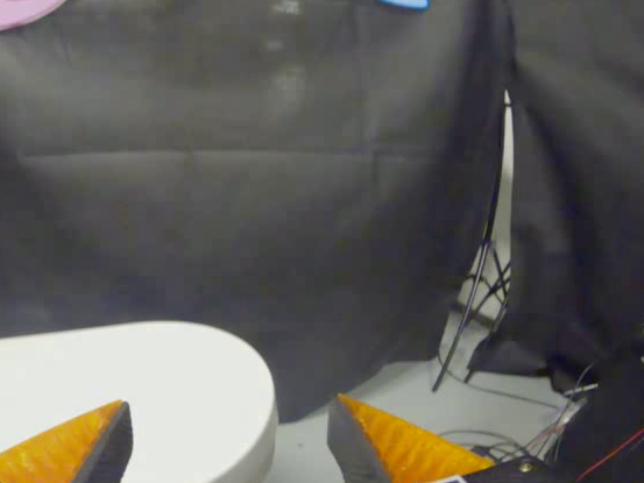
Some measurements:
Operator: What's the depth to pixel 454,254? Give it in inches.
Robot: About 36.2 inches from the camera.
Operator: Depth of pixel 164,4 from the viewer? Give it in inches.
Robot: The camera is 22.0 inches from pixel 164,4.
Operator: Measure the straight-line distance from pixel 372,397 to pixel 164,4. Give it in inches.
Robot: They're about 43.6 inches apart.
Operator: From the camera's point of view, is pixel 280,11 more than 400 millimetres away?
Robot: Yes
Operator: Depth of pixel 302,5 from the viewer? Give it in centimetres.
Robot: Approximately 65.6 centimetres.
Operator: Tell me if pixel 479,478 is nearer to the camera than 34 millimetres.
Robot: No
